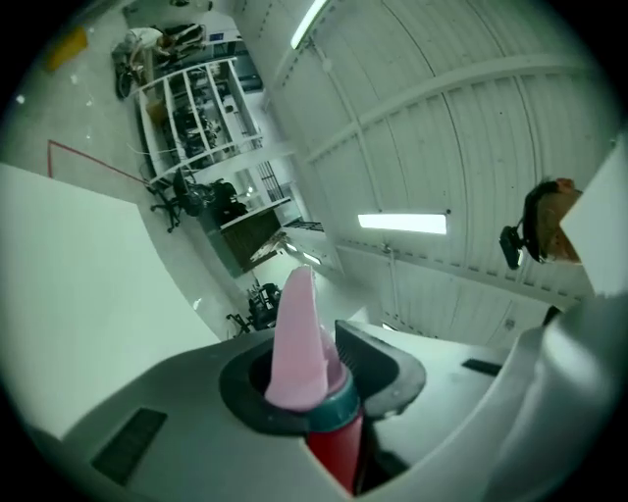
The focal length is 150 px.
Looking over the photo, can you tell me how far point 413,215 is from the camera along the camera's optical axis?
1.416 metres

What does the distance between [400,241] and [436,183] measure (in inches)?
42.31

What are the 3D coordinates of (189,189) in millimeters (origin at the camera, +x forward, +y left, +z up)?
(1481, 1621, 771)

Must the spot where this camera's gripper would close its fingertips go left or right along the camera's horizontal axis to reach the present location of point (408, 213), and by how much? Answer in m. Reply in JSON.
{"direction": "right", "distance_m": 1.014}

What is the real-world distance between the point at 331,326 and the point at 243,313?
196.3 centimetres

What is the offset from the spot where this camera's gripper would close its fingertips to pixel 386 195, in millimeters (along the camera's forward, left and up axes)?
(1898, -1017, 858)

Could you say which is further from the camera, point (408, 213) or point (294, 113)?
point (294, 113)

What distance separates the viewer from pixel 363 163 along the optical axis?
2025 mm

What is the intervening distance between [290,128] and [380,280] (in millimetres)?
3773

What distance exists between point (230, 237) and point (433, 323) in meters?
5.584

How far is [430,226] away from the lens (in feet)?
4.319

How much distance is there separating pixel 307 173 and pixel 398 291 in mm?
3144

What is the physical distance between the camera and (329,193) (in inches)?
123.73

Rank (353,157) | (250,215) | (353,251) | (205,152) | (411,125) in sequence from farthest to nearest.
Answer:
(250,215)
(353,251)
(353,157)
(205,152)
(411,125)

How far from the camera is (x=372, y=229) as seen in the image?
263.6 cm

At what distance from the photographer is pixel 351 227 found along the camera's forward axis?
122.77 inches

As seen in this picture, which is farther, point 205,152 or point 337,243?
point 337,243

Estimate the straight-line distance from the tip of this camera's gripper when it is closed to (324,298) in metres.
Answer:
4.078

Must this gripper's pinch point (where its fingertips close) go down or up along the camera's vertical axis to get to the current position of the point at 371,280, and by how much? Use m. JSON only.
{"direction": "down", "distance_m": 0.699}

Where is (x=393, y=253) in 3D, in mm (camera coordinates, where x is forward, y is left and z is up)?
(2435, -1355, -63)

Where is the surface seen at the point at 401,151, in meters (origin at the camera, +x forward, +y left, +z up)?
(1.460, -1.030, 1.196)

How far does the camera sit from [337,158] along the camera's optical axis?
2.394 meters

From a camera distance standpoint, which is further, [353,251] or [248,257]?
[248,257]

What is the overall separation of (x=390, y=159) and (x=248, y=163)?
7.646ft

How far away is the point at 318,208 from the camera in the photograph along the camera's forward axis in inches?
131.58

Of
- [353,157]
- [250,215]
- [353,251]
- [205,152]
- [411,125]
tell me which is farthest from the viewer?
[250,215]

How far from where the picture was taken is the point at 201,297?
1646 mm
